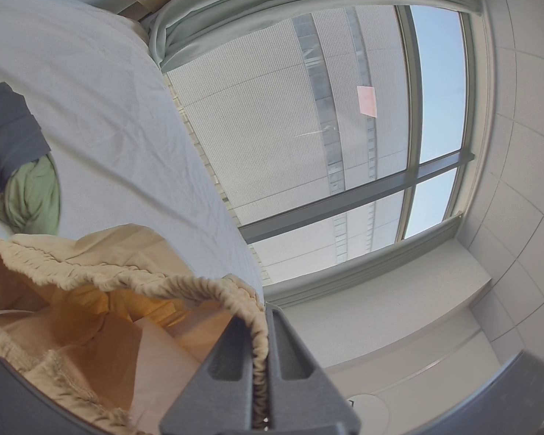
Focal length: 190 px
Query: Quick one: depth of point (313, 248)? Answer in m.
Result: 1.797 metres
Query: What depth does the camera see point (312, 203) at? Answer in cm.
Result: 160.6 centimetres
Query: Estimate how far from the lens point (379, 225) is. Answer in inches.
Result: 72.9 inches
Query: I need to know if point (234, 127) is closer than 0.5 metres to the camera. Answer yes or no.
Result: no
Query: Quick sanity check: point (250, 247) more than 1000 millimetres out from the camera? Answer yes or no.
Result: yes
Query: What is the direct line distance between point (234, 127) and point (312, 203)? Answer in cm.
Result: 88.7 centimetres
